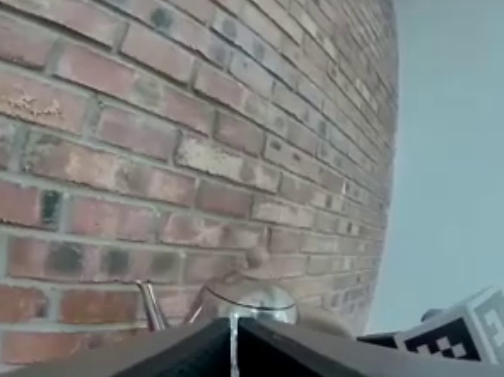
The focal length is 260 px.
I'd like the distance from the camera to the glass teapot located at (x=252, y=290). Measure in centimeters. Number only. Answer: 24.5
